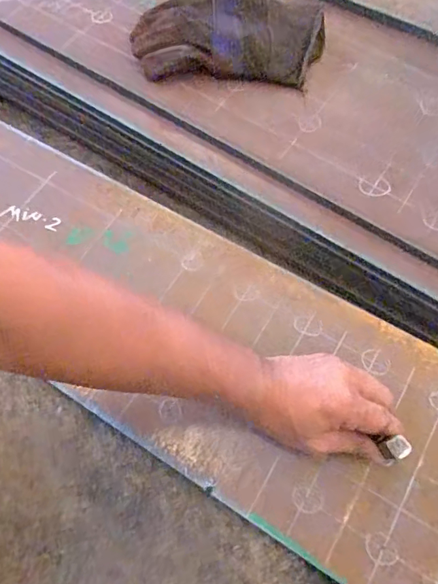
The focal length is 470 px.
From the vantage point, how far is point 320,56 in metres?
0.553

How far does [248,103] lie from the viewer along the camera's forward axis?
533 mm

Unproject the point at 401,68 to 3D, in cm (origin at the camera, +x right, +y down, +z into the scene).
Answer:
(21.5, -26.2, 54.8)

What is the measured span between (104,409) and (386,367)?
0.876 ft

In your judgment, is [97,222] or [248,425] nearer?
[248,425]

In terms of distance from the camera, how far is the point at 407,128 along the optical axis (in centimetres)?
51.6

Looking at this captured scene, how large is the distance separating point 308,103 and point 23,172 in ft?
1.120

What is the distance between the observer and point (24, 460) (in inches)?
21.21

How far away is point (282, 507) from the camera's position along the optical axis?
0.394 meters

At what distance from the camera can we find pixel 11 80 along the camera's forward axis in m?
0.644

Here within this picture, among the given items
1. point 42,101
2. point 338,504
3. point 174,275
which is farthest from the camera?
point 42,101

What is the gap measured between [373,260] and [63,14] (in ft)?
1.659

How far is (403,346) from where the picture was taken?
0.444 m

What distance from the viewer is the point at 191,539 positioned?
19.77 inches

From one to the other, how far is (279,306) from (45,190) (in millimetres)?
303

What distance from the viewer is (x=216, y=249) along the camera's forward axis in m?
0.491

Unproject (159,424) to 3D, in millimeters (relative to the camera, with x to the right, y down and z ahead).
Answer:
(-55, 121, 430)

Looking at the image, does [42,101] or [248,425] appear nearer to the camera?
[248,425]

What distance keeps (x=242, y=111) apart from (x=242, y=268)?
0.187m

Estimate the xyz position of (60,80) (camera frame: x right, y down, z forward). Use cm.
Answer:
(-19.7, -26.3, 57.6)

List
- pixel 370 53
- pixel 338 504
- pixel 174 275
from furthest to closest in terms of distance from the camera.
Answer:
pixel 370 53 → pixel 174 275 → pixel 338 504

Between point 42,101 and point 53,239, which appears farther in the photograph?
point 42,101

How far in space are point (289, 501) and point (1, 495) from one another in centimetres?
33.2
